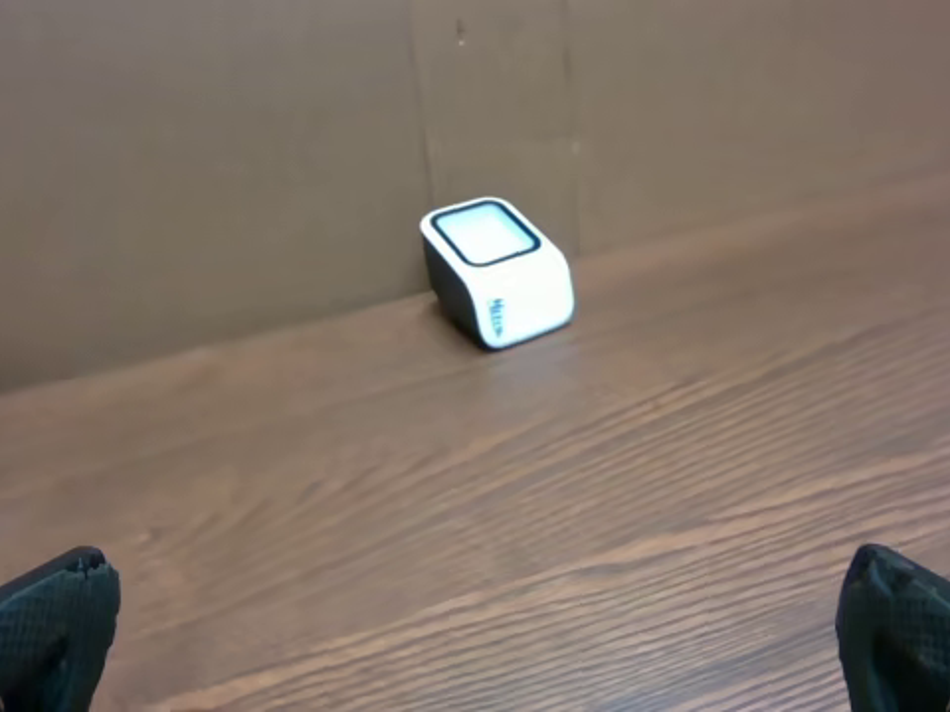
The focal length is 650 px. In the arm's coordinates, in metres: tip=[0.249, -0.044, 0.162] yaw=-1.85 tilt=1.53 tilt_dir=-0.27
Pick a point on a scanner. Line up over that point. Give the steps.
Scanner: pixel (497, 271)
Spot straight below the gripper: below the image
Error right in the image ≈ 0.017 m
Error up in the image ≈ 0.406 m
Image right, in the arm's axes = (cos(yaw), sin(yaw)) = (cos(-1.85), sin(-1.85)) = (-0.276, -0.961)
Image up, in the arm's axes = (-sin(yaw), cos(yaw)) = (0.961, -0.276)
Move = error right · image right + error up · image up = 0.017 · (-0.276, -0.961) + 0.406 · (0.961, -0.276) = (0.385, -0.128) m
Goal = tip + move = (0.249, -0.044) + (0.385, -0.128) = (0.634, -0.172) m
Distance to move = √(0.385² + (-0.128)²) = 0.406 m
Lined up already (within 0.02 m)? 0.406 ≥ 0.02, so no
